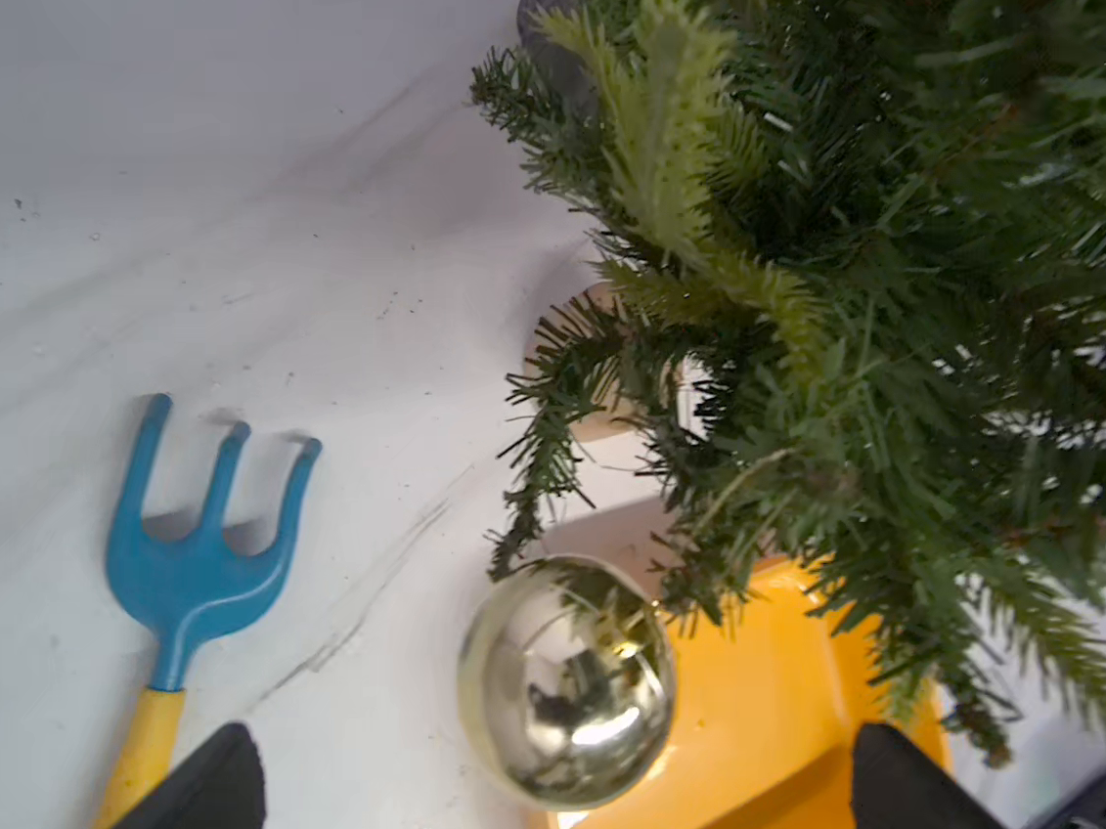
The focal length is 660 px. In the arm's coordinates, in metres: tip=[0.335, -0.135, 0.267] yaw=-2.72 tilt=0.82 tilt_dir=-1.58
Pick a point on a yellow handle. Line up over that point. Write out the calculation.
Yellow handle: at (134, 757)
Where the gripper would land: (352, 631)
Offset right in the image ≈ -0.081 m
Offset up in the image ≈ -0.041 m
Image right, in the arm's axes = (cos(yaw), sin(yaw)) = (cos(-2.72), sin(-2.72)) = (-0.912, -0.409)
Image up, in the arm's axes = (-sin(yaw), cos(yaw)) = (0.409, -0.912)
Move = offset right × image right + offset up × image up = -0.081 × (-0.912, -0.409) + (-0.041) × (0.409, -0.912) = (0.057, 0.071) m
Goal = tip + move = (0.335, -0.135) + (0.057, 0.071) = (0.392, -0.064) m
Distance to move = √(0.057² + 0.071²) = 0.091 m
Lined up to begin with (within 0.02 m)? 0.091 ≥ 0.02, so no
